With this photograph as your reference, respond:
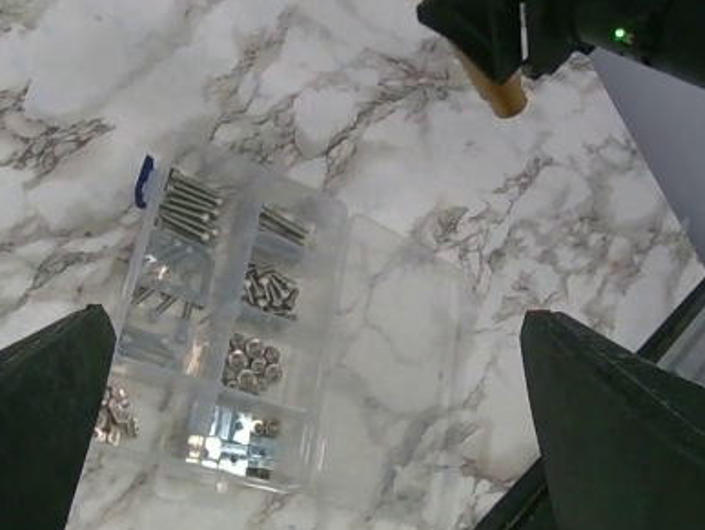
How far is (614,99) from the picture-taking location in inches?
33.29

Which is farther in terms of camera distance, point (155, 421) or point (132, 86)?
point (132, 86)

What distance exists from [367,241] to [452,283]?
88 mm

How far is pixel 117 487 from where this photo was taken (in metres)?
0.413

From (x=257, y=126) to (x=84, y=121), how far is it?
0.416 ft

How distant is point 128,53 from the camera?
0.490 metres

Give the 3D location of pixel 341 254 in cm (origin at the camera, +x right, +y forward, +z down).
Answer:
(-0.8, 54.1, -0.8)

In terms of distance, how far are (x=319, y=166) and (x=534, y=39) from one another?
0.234m

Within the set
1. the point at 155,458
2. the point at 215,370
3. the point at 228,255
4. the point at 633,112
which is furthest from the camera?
the point at 633,112

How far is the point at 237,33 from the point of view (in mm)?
546

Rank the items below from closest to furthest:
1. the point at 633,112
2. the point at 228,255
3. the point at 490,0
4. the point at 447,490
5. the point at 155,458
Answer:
1. the point at 490,0
2. the point at 155,458
3. the point at 228,255
4. the point at 447,490
5. the point at 633,112

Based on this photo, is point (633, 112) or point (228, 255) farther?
point (633, 112)

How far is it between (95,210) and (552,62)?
28.8 centimetres

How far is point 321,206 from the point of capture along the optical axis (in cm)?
54.3

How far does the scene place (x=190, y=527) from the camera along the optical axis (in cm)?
42.9

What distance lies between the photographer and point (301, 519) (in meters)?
0.468

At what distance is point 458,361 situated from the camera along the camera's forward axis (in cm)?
57.7

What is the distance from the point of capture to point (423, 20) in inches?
16.62

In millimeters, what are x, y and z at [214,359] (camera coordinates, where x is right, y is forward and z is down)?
(-88, 454, 60)

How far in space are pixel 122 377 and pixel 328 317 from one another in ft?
0.505

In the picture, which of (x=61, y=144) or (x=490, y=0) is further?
(x=61, y=144)

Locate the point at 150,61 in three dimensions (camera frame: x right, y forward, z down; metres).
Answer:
(-0.143, 0.498, -0.144)
